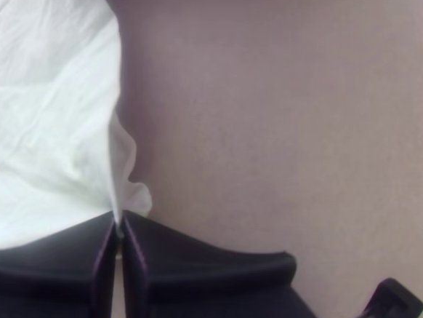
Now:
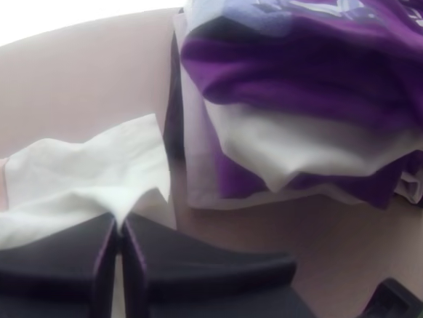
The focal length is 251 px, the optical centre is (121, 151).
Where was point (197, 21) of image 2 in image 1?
out of view
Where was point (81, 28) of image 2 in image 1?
out of view
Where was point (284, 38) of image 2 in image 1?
out of view
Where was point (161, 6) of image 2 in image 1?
out of view
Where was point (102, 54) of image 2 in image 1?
out of view
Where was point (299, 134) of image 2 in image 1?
out of view
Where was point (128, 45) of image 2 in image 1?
out of view
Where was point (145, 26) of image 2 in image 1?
out of view
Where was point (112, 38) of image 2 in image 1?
out of view
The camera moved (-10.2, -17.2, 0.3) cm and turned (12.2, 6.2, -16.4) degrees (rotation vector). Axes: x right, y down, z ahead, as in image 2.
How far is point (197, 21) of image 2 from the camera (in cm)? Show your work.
Same point in image 1: out of view, so can't triangulate
Estimated depth ≈ 10.6 cm
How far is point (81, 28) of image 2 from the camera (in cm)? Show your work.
Same point in image 1: out of view, so can't triangulate
Estimated depth ≈ 30.0 cm
